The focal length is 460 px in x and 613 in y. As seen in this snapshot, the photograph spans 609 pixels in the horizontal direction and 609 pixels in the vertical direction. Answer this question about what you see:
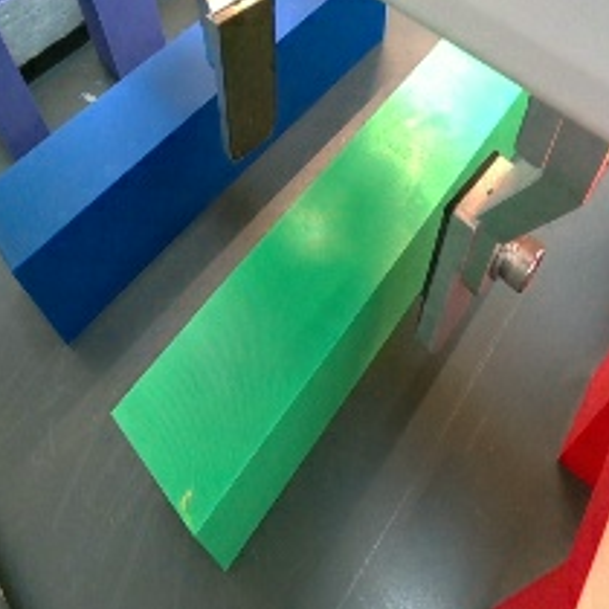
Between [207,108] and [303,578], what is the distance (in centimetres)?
13.4

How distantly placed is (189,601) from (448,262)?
107mm

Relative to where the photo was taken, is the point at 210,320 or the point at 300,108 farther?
the point at 300,108

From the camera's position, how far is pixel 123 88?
0.186m

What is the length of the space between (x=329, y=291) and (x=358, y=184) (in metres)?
0.035

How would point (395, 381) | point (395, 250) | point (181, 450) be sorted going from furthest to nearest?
point (395, 381) > point (395, 250) > point (181, 450)

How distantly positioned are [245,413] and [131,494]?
5.7 centimetres

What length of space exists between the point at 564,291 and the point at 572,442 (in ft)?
0.180

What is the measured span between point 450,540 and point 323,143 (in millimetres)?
142

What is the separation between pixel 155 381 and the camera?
0.420 ft

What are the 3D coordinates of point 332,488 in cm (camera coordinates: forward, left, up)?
(14.9, -0.9, -4.5)

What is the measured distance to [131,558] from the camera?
0.143 metres

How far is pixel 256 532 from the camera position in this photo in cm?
14.4

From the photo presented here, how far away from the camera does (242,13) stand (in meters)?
0.148

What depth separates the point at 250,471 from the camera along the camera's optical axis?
12.0 cm

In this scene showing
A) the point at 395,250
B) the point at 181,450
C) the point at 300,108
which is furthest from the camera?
the point at 300,108

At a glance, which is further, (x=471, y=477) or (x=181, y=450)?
(x=471, y=477)

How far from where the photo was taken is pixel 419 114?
0.551ft

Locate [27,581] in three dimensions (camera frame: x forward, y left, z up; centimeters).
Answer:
(14.2, 8.8, -6.6)

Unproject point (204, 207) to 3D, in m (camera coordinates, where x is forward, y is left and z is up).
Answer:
(0.204, 0.045, 0.033)

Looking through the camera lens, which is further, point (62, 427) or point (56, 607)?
point (62, 427)

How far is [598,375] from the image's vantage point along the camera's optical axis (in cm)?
15.1

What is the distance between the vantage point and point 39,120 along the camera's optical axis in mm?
223
